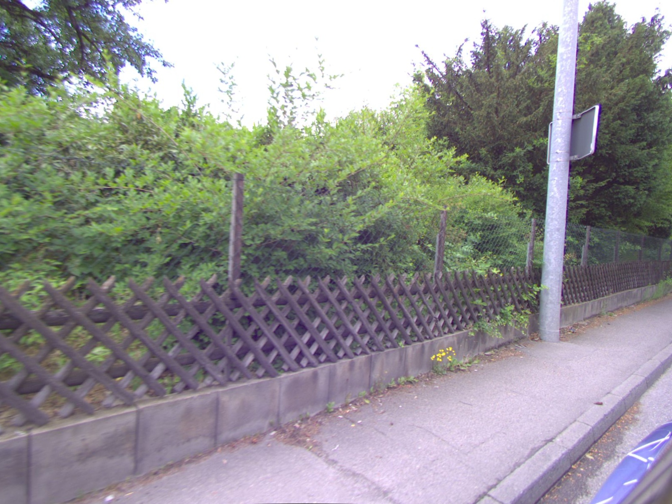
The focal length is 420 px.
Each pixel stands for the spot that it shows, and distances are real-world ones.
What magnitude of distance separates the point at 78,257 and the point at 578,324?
7.52 m

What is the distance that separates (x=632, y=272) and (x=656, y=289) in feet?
8.95

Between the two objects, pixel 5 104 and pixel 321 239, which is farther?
pixel 321 239

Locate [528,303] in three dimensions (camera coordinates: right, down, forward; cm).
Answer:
(274, 70, 618)

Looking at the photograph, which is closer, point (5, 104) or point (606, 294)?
point (5, 104)

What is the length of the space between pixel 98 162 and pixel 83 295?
148cm

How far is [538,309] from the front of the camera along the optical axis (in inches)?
254

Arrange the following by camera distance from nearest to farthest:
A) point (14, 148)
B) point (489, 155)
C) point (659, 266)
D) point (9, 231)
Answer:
point (9, 231), point (14, 148), point (489, 155), point (659, 266)

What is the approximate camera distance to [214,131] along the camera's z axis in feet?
9.68

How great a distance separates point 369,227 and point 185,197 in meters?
1.96

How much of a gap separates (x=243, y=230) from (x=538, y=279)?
493 cm

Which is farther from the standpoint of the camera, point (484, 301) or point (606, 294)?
point (606, 294)

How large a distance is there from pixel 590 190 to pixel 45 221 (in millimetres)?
9786

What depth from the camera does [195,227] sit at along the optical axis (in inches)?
126

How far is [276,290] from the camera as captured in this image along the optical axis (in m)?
3.63

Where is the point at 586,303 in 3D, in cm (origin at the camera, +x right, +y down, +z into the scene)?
(447, 88, 782)

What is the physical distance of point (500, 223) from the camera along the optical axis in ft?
23.0

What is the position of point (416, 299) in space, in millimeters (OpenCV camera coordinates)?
(932, 527, 4942)

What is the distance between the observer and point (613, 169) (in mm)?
9697

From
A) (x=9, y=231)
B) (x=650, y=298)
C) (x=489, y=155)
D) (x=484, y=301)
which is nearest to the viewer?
(x=9, y=231)

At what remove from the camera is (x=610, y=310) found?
910 centimetres

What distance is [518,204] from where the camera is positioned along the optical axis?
27.8ft

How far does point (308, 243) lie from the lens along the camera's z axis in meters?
3.61
